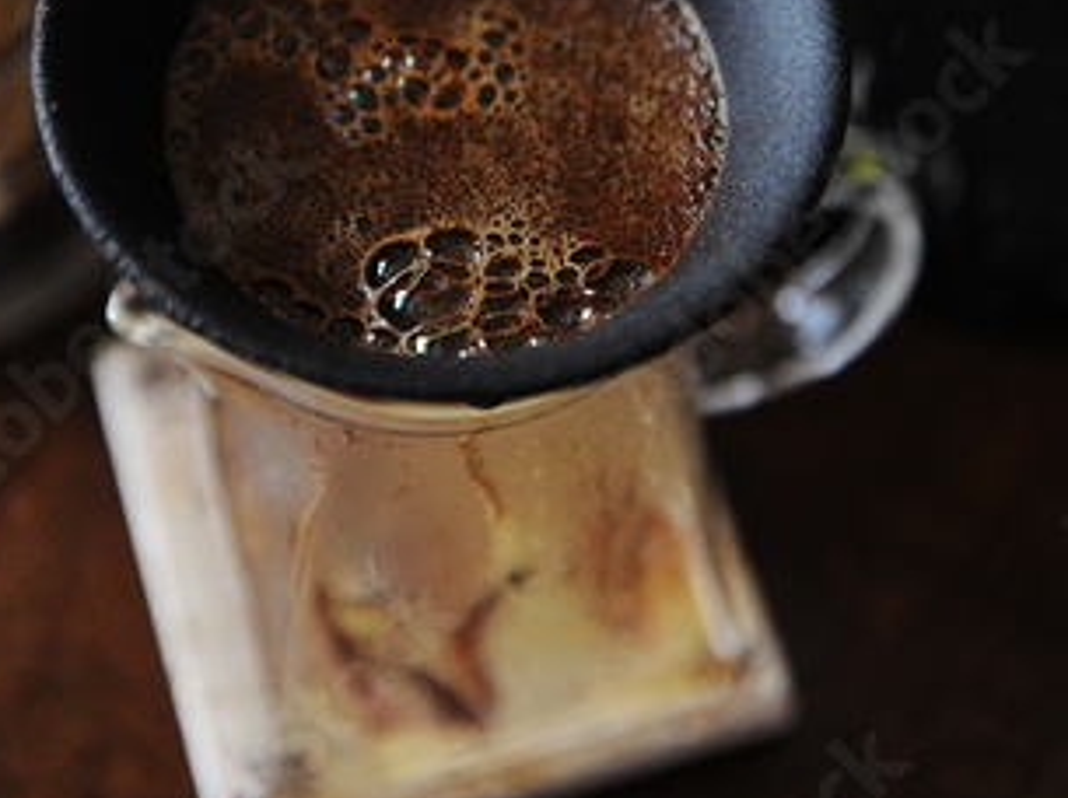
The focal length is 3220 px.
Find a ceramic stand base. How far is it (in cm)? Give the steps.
Position in the image: (236, 666)
Endpoints: (145, 582), (775, 729)
Size in pixels = √((775 - 145)² + (729 - 582)²) = 647 px
Actual size ≈ 11.1 cm
Distance = focal length · actual size / size in pixels = 3220 · 11.1 / 647 = 55.2 cm
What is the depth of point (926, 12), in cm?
57.9
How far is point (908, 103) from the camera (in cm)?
59.3
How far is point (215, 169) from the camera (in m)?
0.468
